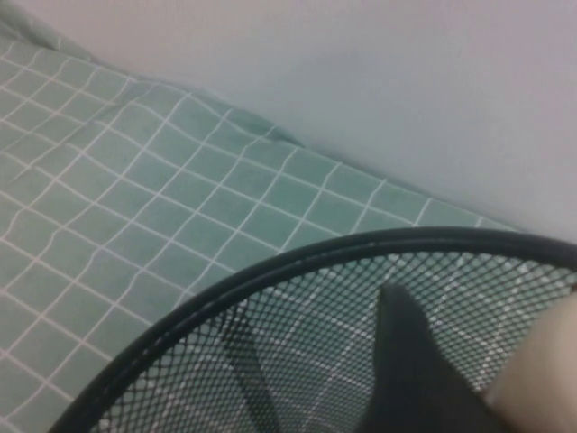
**Question:** What's the camera depth reading for the spot at [71, 319]?
a) 30.4 cm
b) 140.0 cm
c) 50.6 cm
d) 84.1 cm
**Answer:** c) 50.6 cm

**Question:** In this image, which is closer: the spot at [389, 327] or the spot at [77, 137]?
a) the spot at [77, 137]
b) the spot at [389, 327]
**Answer:** b) the spot at [389, 327]

**Question:** How far away from the viewer does the spot at [343, 209] sit?
a) 56.9 cm
b) 205.4 cm
c) 108.1 cm
d) 29.9 cm
**Answer:** a) 56.9 cm

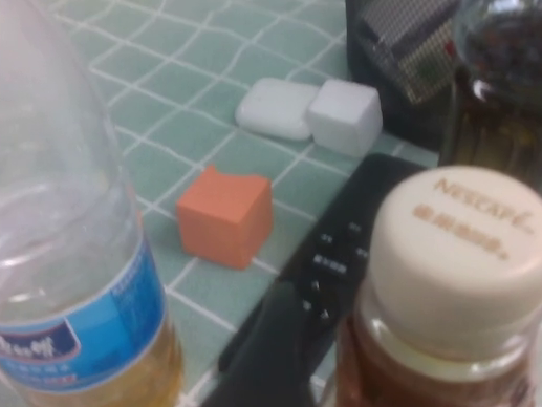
**Question:** What's the camera depth reading for the spot at [112, 288]?
a) 4.1 cm
b) 9.0 cm
c) 19.8 cm
**Answer:** c) 19.8 cm

**Question:** In this image, which is closer: the spot at [196, 321] or the spot at [138, 333]?
a) the spot at [138, 333]
b) the spot at [196, 321]
**Answer:** a) the spot at [138, 333]

**Question:** How far away from the viewer does the spot at [137, 127] sit?
a) 41.5 cm
b) 59.9 cm
c) 28.7 cm
d) 86.5 cm
**Answer:** a) 41.5 cm

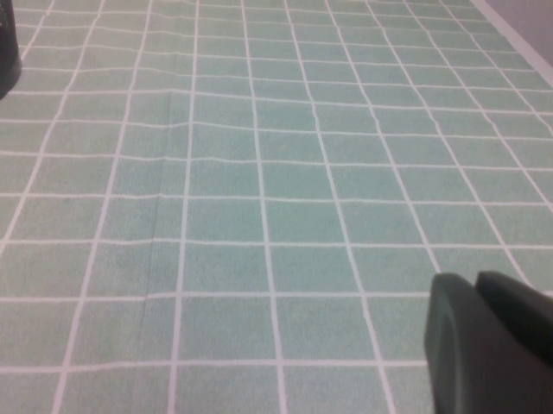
**Question:** What's the camera depth reading for the spot at [78, 137]?
a) 38.2 cm
b) 76.7 cm
**Answer:** a) 38.2 cm

**Question:** In this image, which is closer: the spot at [300, 159] or the spot at [188, 53]?
a) the spot at [300, 159]
b) the spot at [188, 53]
**Answer:** a) the spot at [300, 159]

**Question:** How far away from the viewer does the spot at [460, 350] sit?
a) 31.0 cm
b) 16.3 cm
c) 58.9 cm
d) 8.6 cm
**Answer:** d) 8.6 cm

